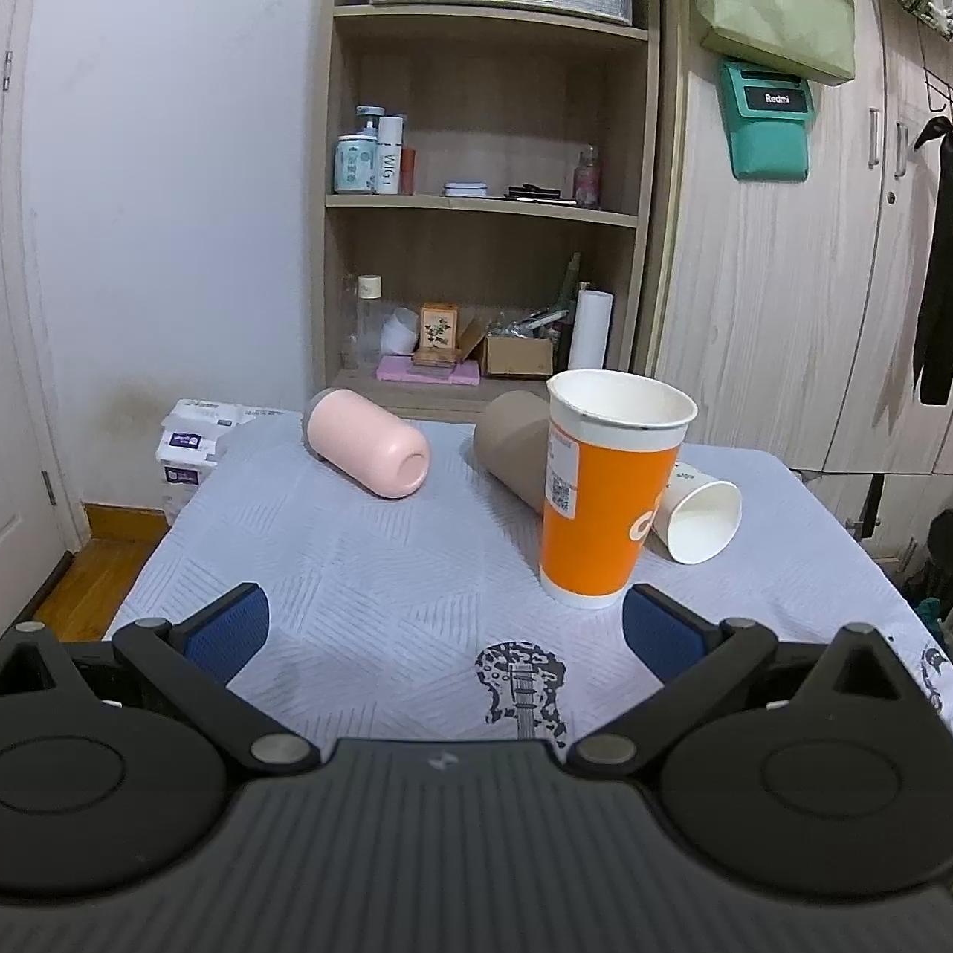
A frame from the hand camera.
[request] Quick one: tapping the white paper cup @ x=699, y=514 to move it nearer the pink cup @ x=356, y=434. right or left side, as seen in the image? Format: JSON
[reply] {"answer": "right"}
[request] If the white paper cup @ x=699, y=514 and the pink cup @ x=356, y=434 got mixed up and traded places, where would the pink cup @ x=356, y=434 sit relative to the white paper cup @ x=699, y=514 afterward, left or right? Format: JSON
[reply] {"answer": "right"}
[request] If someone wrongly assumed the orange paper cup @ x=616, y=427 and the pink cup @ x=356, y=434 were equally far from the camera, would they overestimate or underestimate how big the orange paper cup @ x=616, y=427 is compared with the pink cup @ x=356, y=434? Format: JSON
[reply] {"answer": "overestimate"}
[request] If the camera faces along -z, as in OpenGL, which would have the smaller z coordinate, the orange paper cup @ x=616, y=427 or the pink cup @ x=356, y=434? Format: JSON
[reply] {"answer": "the pink cup"}
